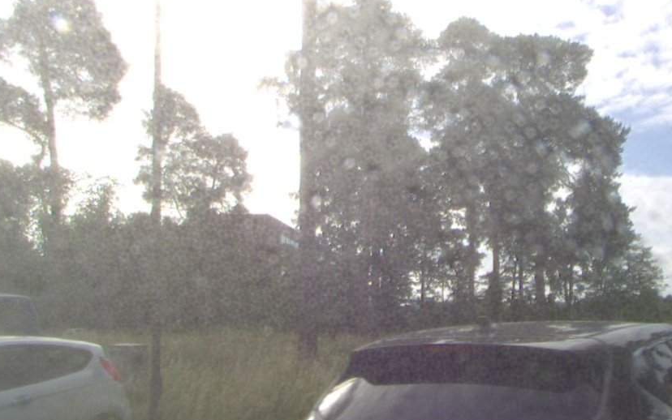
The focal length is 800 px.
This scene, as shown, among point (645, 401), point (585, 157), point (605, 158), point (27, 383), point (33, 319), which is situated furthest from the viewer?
point (585, 157)

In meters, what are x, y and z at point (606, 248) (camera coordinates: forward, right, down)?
(47.01, 16.23, 2.18)

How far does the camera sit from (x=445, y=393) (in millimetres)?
3658

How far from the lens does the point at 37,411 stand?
7.87 m

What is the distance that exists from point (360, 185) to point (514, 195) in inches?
390

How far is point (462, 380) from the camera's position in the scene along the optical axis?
3.19 metres

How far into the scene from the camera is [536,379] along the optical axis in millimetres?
3013

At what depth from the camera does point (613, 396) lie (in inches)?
110

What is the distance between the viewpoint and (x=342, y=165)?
59.7 metres

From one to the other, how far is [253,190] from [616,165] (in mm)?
30158

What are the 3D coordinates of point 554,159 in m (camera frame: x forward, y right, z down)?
(52.33, 14.36, -3.16)

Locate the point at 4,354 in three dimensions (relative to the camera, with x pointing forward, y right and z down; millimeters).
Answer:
(8022, -3293, 1394)

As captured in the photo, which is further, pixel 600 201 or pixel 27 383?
pixel 600 201

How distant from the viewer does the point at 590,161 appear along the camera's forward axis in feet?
155

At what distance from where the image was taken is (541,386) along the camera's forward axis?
119 inches

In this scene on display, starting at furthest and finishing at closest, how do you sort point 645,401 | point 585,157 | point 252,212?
point 252,212 > point 585,157 > point 645,401

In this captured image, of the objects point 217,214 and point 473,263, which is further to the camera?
point 217,214

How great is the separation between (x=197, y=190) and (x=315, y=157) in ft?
168

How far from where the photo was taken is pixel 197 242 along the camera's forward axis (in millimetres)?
70626

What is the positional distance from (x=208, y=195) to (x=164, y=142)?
59.5 meters

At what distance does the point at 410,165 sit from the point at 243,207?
2101 cm

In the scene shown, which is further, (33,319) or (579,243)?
(579,243)

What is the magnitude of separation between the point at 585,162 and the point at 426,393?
48.1 m
